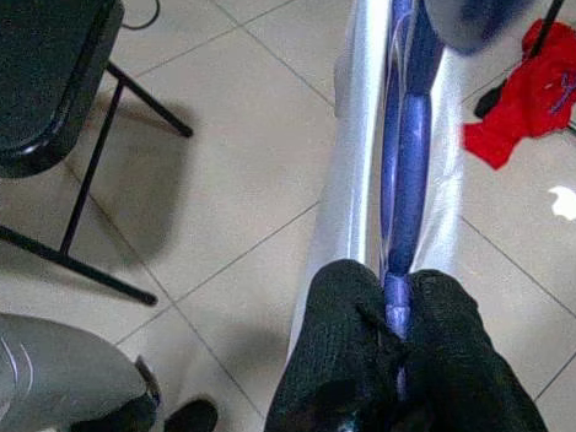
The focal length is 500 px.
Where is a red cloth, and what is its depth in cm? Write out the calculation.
Location: (539, 96)
Endpoints: (507, 81), (567, 121)
Apparent span = √((567 − 507)² + (121 − 81)²) = 72 px
True span ≈ 15.6 cm
Depth = focal length × true span / apparent span = 500 × 15.6 / 72 = 108.3 cm
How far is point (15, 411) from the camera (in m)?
0.347
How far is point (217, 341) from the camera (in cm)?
85.6
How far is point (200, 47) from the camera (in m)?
1.191
